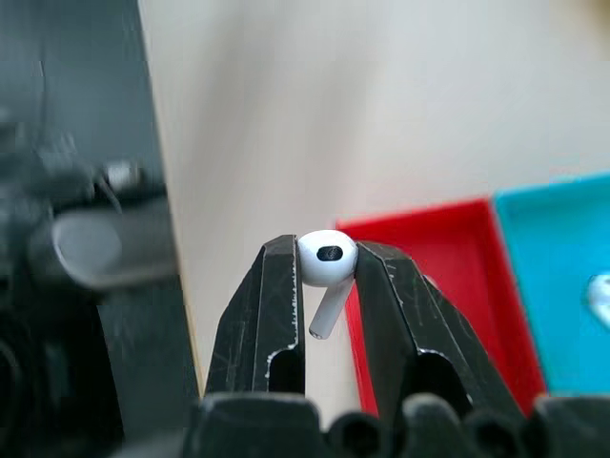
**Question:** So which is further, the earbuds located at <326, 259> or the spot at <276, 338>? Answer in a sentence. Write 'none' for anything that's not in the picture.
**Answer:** Of the earbuds located at <326, 259> and the spot at <276, 338>, the one with the larger depth is the earbuds located at <326, 259>.

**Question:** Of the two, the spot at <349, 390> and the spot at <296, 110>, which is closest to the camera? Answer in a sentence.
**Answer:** The spot at <349, 390> and the spot at <296, 110> differ in depth, and the closer of them is the spot at <349, 390>.

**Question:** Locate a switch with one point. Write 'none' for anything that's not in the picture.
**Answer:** none

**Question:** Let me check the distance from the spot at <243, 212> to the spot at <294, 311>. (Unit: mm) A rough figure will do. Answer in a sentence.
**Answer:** The actual distance between the spot at <243, 212> and the spot at <294, 311> is close to 167 mm.

